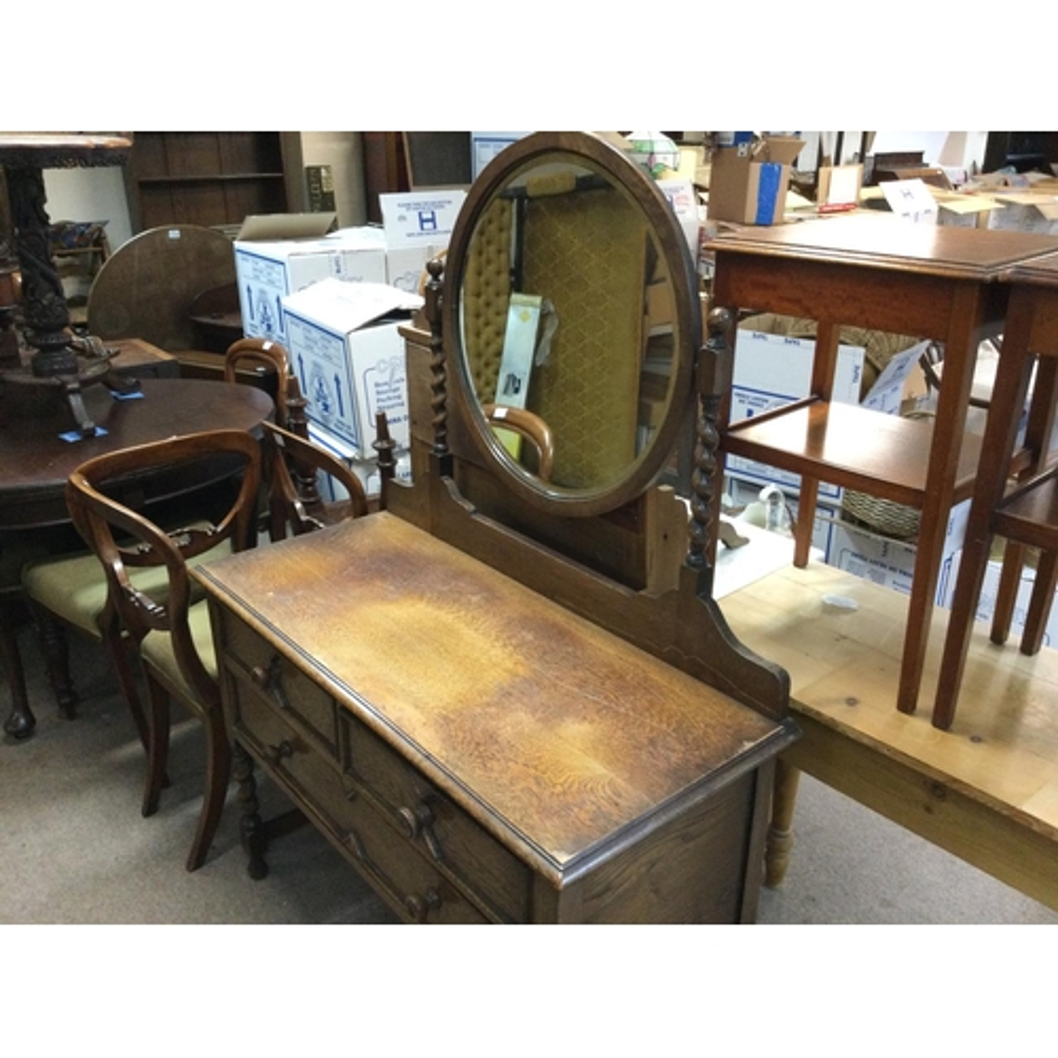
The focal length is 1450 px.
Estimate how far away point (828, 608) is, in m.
2.62
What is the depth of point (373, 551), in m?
2.76
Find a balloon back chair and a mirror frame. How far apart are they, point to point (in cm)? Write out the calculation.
Balloon back chair: pixel (172, 608), depth ≈ 288.4 cm
Mirror frame: pixel (684, 318), depth ≈ 216.4 cm
Gap across the image ≈ 105.0 cm
Depth gap = 288.4 - 216.4 = 72.0 cm
Straight-line distance = sqrt(gap across the image^2 + depth gap^2) = sqrt(105.0^2 + 72.0^2) = 127.3 cm
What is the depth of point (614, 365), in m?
2.35
